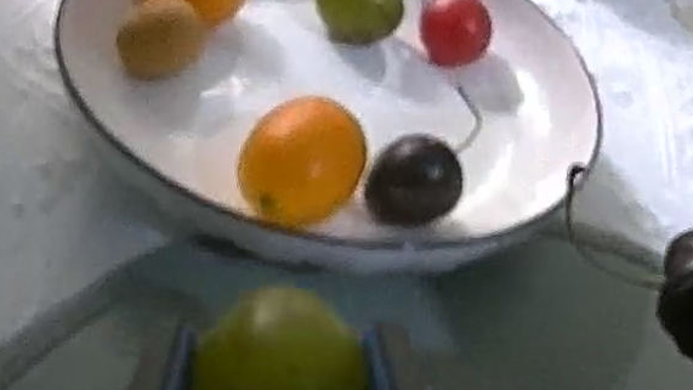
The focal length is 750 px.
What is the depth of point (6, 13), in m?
0.26
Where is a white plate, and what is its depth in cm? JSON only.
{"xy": [171, 134], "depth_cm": 22.3}
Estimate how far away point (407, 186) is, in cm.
19.5
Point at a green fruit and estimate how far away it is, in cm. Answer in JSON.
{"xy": [279, 374], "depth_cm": 10.7}
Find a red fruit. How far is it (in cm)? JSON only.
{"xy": [455, 23], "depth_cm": 25.9}
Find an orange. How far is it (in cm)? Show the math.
Pixel: (300, 167)
Opposite edges: (263, 116), (339, 207)
Span in pixels = sqrt((339 - 263)**2 + (207 - 116)**2) = 119 px
Real span ~ 3.0 cm
Distance from the camera = focal length * real span / span in pixels = 750 * 3.0 / 119 = 18.9 cm
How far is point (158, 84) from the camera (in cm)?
23.8
